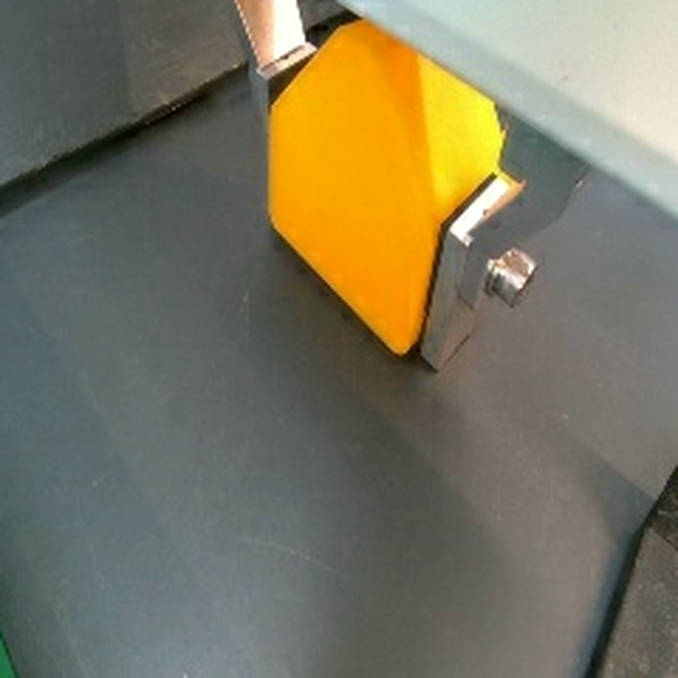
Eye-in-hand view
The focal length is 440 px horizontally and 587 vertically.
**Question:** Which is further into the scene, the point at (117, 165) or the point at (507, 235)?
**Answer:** The point at (117, 165).

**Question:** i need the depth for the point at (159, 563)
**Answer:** 10.1 cm.

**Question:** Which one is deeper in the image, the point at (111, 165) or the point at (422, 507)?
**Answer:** The point at (111, 165).

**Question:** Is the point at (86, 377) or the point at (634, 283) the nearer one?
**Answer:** The point at (86, 377).

